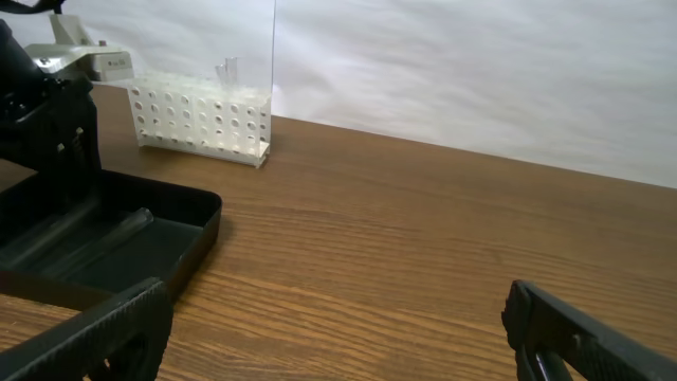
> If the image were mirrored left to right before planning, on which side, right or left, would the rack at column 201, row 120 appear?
right
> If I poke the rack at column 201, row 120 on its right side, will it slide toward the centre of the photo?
no
